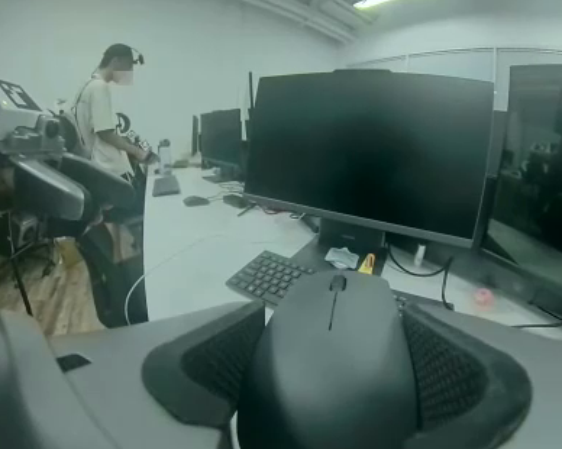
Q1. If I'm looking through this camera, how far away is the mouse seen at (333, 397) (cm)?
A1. 6.2 cm.

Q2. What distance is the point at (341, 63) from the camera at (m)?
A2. Around 3.200 m.

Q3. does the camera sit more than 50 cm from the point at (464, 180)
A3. no

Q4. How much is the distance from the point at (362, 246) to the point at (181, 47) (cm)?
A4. It's about 314.2 cm.

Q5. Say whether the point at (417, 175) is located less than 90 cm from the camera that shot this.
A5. yes

